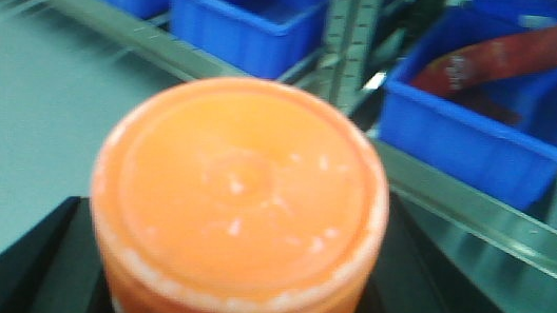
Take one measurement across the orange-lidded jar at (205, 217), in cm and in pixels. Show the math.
Physical size ≈ 5.0 cm
Edge pixels: (92, 217), (388, 217)
Apparent size = 388 - 92 = 296 px
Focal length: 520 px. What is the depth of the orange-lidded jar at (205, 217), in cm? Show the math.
Distance = focal length * physical size / apparent size = 520 * 5.0 / 296 = 8.8 cm
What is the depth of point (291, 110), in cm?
10.2
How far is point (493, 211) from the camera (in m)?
1.076
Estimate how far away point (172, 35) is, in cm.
139.5
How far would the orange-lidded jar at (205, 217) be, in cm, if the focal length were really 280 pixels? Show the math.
Distance = focal length * physical size / apparent size = 280 * 5.0 / 296 = 4.7 cm
